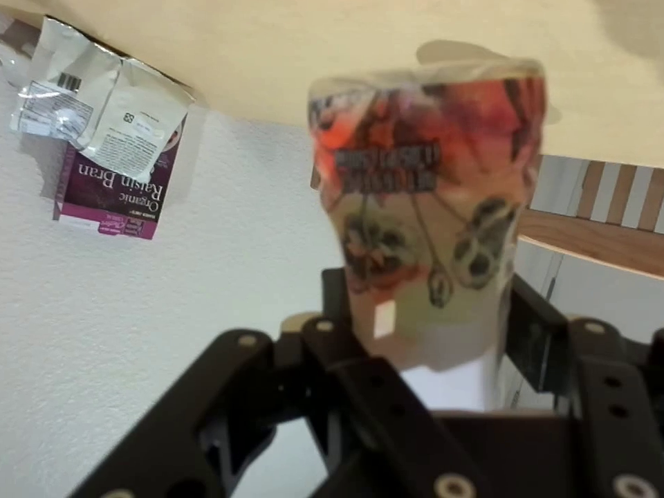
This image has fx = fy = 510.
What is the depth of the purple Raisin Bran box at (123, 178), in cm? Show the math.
Real size ≈ 19.9 cm
Edges: (63, 165), (166, 188)
Size in the image = sqrt((166 - 63)^2 + (188 - 165)^2) = 106 px
Distance from the camera = focal length * real size / size in the image = 510 * 19.9 / 106 = 95.7 cm
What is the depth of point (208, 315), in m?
1.33
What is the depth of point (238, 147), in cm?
123.4
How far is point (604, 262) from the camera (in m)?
0.81
